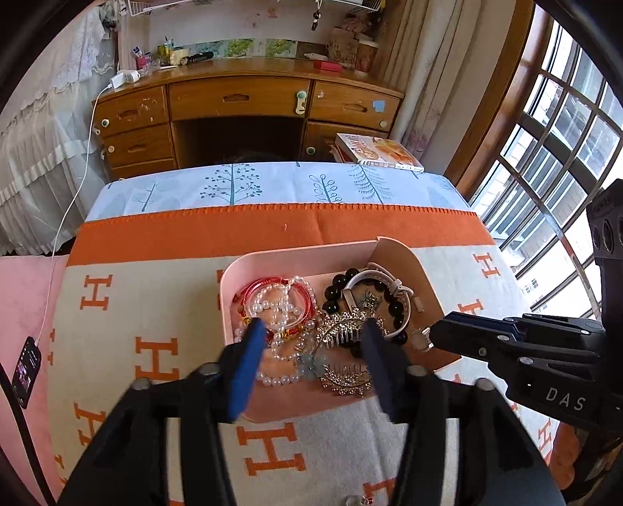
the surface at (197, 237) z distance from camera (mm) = 246
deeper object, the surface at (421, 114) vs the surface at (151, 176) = surface at (421, 114)
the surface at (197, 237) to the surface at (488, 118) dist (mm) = 836
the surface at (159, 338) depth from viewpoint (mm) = 177
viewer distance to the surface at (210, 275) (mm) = 223
